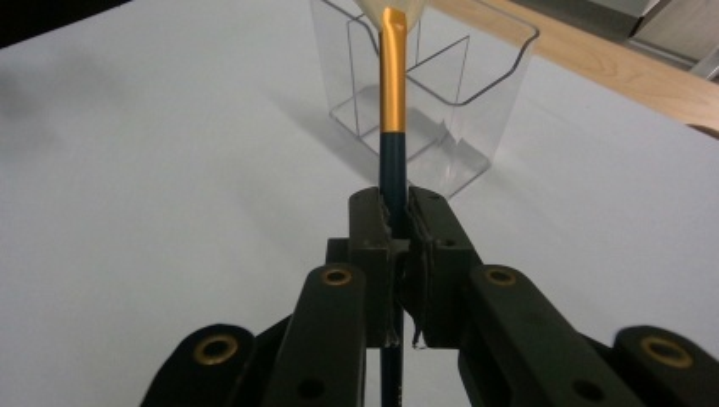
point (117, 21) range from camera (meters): 0.417
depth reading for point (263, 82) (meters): 0.336
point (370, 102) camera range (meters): 0.237
